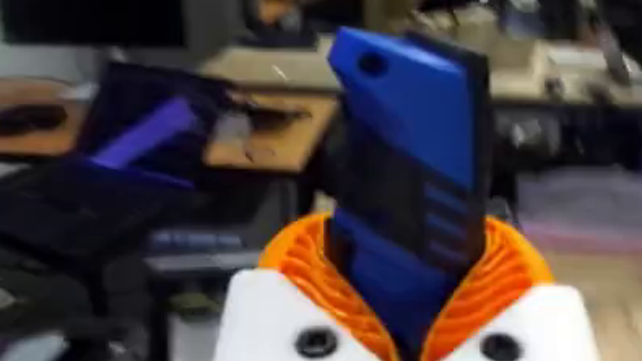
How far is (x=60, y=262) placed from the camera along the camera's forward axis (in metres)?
0.844

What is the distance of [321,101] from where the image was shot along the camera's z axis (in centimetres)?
176.9

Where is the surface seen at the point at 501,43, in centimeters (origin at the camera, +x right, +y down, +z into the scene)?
(68.2, -52.1, 218.4)

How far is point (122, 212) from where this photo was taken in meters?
0.936

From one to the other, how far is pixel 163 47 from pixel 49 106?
339 mm

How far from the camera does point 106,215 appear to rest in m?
0.933

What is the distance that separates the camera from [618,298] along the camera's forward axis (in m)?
0.754

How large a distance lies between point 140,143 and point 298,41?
60.73 inches

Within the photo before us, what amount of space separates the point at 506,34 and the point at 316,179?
1183 mm

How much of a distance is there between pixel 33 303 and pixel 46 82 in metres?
0.740

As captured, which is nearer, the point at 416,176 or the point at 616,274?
the point at 416,176

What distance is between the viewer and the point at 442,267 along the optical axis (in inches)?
6.22

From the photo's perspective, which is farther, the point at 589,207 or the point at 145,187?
the point at 145,187

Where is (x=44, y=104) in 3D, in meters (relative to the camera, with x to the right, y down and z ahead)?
(-0.747, -0.207, 1.731)

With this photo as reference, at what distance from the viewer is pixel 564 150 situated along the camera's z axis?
8.679 feet

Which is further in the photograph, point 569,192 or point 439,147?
point 569,192

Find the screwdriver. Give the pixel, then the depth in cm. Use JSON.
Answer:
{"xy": [405, 205], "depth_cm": 16.1}

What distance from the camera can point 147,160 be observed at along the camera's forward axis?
106.3 centimetres
